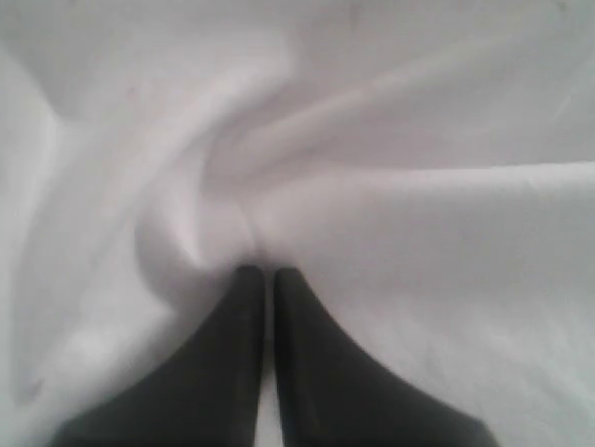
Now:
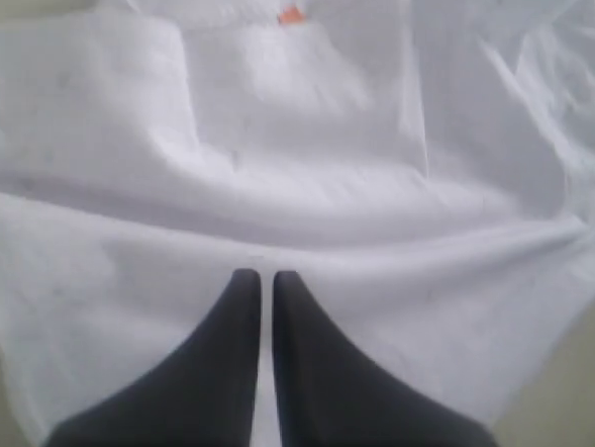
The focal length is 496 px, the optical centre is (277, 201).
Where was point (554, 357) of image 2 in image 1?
out of view
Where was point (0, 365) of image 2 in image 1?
out of view
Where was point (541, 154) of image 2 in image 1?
out of view
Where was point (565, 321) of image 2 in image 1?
out of view
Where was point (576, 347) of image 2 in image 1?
out of view
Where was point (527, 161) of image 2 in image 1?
out of view
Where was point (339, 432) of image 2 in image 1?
on the gripper
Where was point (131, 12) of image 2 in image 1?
out of view
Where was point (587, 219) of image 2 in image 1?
out of view
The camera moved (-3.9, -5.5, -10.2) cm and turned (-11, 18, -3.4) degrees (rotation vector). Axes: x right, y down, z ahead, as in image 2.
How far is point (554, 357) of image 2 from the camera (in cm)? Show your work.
Match in image 1: out of view, so can't triangulate
Estimated depth ≈ 36.6 cm
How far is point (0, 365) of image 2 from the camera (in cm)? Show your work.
Match in image 1: out of view, so can't triangulate
Estimated depth ≈ 17.0 cm
